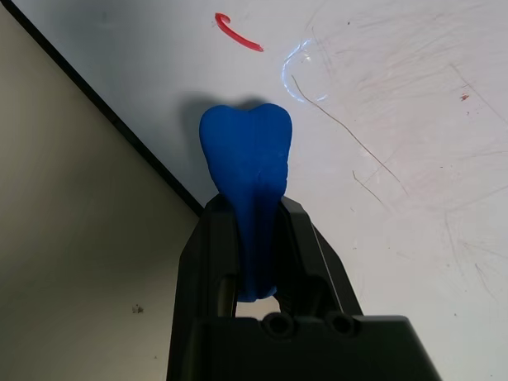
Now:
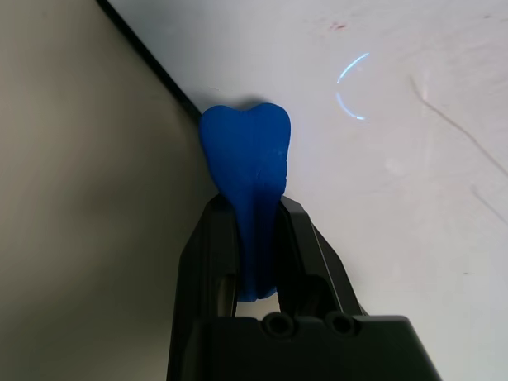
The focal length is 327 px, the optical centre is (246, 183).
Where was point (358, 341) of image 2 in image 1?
on the gripper
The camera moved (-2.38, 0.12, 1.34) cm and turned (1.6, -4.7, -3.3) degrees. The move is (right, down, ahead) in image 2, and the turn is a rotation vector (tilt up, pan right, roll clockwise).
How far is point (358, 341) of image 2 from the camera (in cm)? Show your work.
Same point in image 1: it moves with the camera, so can't triangulate
Depth by eye ≈ 6.2 cm
